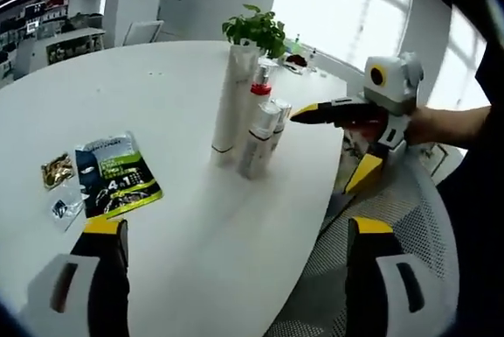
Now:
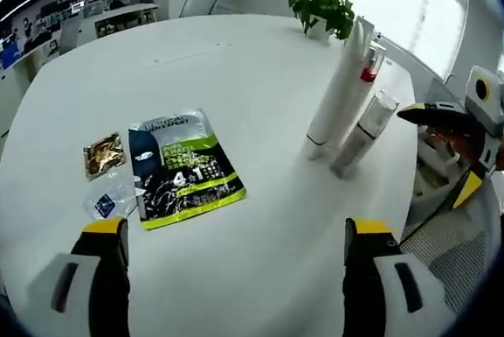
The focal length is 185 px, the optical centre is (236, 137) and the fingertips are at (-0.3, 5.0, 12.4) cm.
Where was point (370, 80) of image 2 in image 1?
[264, 93]
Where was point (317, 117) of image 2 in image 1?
[216, 129]
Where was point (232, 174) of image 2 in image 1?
[152, 180]
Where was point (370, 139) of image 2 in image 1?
[261, 141]
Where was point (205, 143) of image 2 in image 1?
[132, 158]
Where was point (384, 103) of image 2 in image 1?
[267, 110]
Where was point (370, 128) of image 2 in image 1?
[259, 132]
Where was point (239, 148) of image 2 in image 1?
[162, 161]
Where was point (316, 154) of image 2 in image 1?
[223, 161]
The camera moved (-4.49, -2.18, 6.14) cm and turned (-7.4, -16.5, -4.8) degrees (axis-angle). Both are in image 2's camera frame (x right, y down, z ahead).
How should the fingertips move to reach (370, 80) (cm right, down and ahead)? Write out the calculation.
In image 1: (264, 93)
Lens distortion: too large to triangulate
Depth ≈ 17.7 cm
Right of the camera ≈ 16.7 cm
Down from the camera ≈ -7.1 cm
Offset = (right, down, depth) - fingertips = (16.7, -7.1, 17.7) - (-0.3, 5.0, 12.4) = (17.0, -12.1, 5.3) cm
Between the fingers? no
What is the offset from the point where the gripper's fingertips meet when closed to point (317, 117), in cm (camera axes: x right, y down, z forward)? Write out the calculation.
In image 1: (216, 129)
Lens distortion: too large to triangulate
Depth ≈ 20.4 cm
Right of the camera ≈ 9.6 cm
Down from the camera ≈ -2.4 cm
Offset = (right, down, depth) - fingertips = (9.6, -2.4, 20.4) - (-0.3, 5.0, 12.4) = (9.9, -7.4, 8.0) cm
Between the fingers? no
